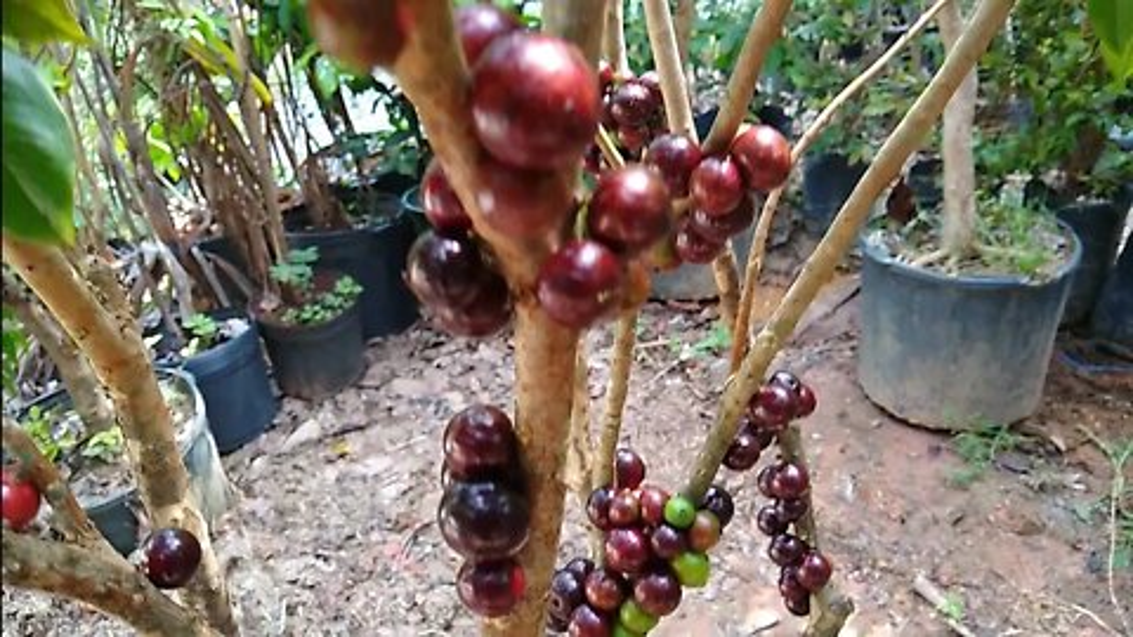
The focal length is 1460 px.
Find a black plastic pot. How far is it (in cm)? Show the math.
Location: (957, 340)
Edge pixels: (862, 338), (1053, 343)
Apparent size = √((1053 - 862)² + (343 - 338)²) = 191 px
Actual size ≈ 36.2 cm
Depth = focal length · actual size / apparent size = 1460 · 36.2 / 191 = 276.7 cm
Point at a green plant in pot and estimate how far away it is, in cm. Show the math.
Location: (312, 329)
Edge pixels: (305, 248), (319, 397)
Apparent size = √((319 - 305)² + (397 - 248)²) = 150 px
Actual size ≈ 31.9 cm
Depth = focal length · actual size / apparent size = 1460 · 31.9 / 150 = 310.5 cm
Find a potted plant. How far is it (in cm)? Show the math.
Location: (112, 463)
Edge pixels: (38, 447), (223, 470)
Apparent size = √((223 - 38)² + (470 - 447)²) = 186 px
Actual size ≈ 31.8 cm
Depth = focal length · actual size / apparent size = 1460 · 31.8 / 186 = 249.6 cm
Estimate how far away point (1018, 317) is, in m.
2.69
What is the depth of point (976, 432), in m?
2.79
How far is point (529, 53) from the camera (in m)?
1.20
